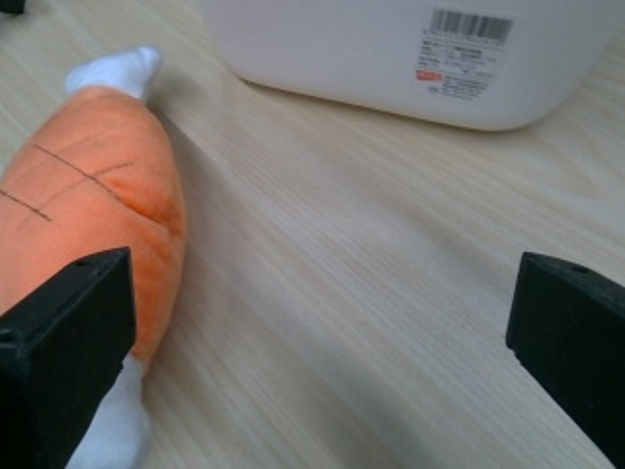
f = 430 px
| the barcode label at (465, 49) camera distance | 152 mm |
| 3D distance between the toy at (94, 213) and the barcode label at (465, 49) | 138 mm |
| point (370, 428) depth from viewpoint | 148 mm |
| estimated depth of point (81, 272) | 75 mm |
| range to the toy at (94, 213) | 133 mm |
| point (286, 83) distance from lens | 199 mm |
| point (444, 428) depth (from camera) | 147 mm |
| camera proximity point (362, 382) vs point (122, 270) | Point (122, 270) |
